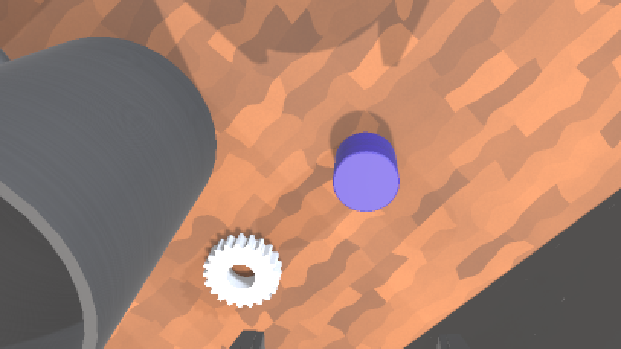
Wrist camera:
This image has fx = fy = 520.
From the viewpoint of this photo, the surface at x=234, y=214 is nine inches away.
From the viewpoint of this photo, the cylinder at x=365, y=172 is eight inches away.
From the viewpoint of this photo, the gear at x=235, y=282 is ten inches away.
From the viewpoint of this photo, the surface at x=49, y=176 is five inches away.
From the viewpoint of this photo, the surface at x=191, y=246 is ten inches away.
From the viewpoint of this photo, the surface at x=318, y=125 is nine inches away.
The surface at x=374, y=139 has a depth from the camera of eight inches.
